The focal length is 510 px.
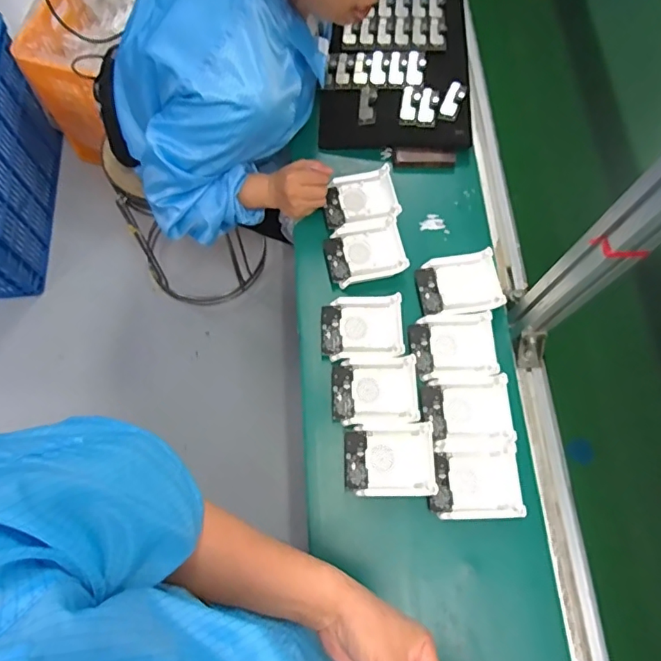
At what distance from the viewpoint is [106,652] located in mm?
205

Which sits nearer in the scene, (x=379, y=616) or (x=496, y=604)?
(x=379, y=616)

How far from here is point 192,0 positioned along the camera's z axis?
2.197ft

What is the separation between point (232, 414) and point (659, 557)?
110.2cm

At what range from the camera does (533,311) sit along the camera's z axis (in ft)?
2.202

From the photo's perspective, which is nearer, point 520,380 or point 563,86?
point 520,380

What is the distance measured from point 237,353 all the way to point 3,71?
3.430ft

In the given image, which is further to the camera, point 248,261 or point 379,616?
point 248,261

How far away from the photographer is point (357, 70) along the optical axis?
888 mm

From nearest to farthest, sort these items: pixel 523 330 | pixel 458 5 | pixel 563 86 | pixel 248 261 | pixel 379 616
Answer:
pixel 379 616 → pixel 523 330 → pixel 458 5 → pixel 563 86 → pixel 248 261

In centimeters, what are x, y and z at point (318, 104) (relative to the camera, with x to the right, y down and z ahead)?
(-2.1, -38.8, 87.7)

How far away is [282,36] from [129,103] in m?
0.327

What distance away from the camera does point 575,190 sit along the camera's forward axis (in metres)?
1.041

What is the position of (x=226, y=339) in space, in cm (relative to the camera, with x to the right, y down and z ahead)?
(-32.1, 2.7, 157.4)

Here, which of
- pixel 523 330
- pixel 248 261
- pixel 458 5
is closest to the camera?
pixel 523 330

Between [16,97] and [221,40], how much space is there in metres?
1.204

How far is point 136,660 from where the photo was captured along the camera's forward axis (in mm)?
218

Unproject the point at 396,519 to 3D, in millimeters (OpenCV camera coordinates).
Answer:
(84, 242, 654)

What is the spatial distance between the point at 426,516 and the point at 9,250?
139.6 cm

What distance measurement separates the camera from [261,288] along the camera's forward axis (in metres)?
1.581

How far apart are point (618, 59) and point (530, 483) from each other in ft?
4.399

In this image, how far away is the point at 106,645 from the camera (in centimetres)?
20.6

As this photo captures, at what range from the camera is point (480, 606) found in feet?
2.036
